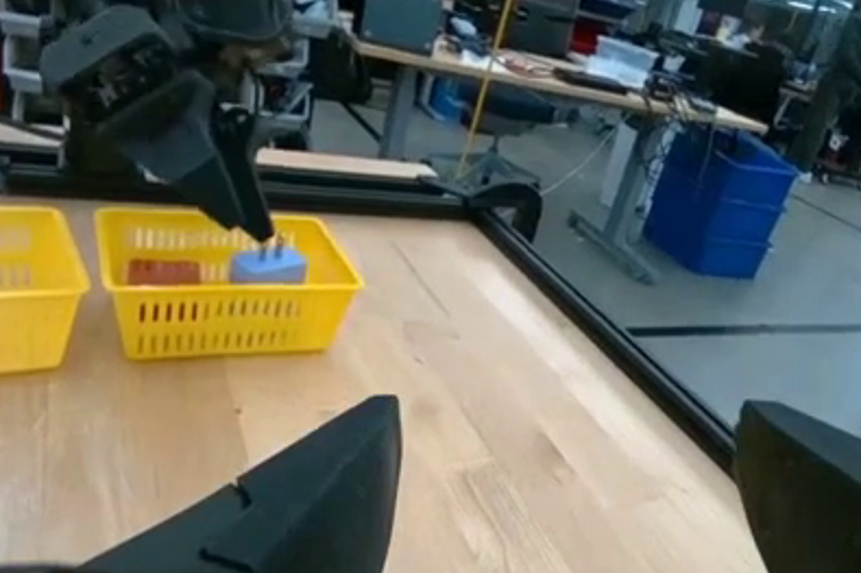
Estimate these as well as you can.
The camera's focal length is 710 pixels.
How long is a straight line from the fingertips to the blue block at (277, 264)? Distance from the claw tips to the blue block at (277, 264) is estimated at 15.4 inches.
What left-right shift would put the TCP in line with the red plug block at (160, 269)? Laterally, the red plug block at (160, 269) lies away from the gripper tips by 9.6 inches left.
Please estimate how far the red plug block at (160, 269) lies ahead of the gripper tips along its pointing axis. To be level with the red plug block at (160, 269), the gripper must still advance 14.4 inches.
